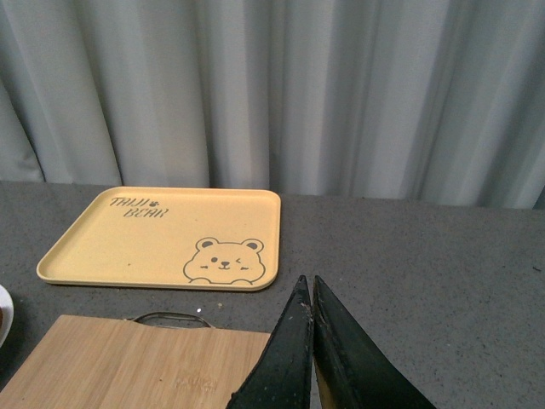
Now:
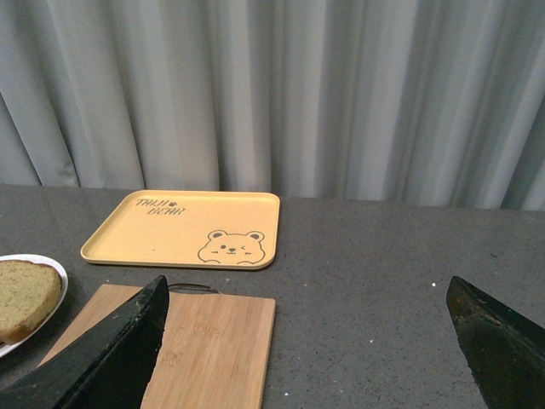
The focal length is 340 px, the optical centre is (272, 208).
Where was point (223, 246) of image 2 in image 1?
[214, 259]
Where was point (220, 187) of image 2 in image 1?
[210, 183]
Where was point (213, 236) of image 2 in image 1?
[202, 245]
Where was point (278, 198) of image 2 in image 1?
[278, 197]
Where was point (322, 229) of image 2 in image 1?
[331, 236]
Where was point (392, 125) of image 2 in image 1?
[415, 112]
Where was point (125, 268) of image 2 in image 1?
[93, 289]
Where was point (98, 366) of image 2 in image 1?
on the gripper
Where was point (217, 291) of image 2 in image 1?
[207, 323]
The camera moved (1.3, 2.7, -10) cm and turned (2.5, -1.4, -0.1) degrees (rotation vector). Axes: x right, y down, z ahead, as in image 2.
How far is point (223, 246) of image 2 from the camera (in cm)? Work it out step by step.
Match in image 1: (214, 259)
Lens distortion: small
Without the rotation = (214, 259) rotated by (-2.5, 1.4, 0.1) degrees = (222, 274)
Parallax in y = 274 - 246 = 28 px
Pixels from centre = 274 - 208 = 66 px
Depth = (focal length × move down - pixels from centre × move ahead) / parallax = (340 × 2.7 - 66 × (-10)) / 28 = (918 - (-660)) / 28 = 1578 / 28 = 56.4 cm
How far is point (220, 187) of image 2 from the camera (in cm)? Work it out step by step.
Match in image 1: (210, 183)
Lens distortion: small
Without the rotation = (210, 183) rotated by (-2.5, 1.4, 0.1) degrees = (219, 198)
Parallax in y = 198 - 187 = 11 px
Pixels from centre = 198 - 208 = -10 px
Depth = (focal length × move down - pixels from centre × move ahead) / parallax = (340 × 2.7 - (-10) × (-10)) / 11 = (918 - 100) / 11 = 818 / 11 = 74.4 cm
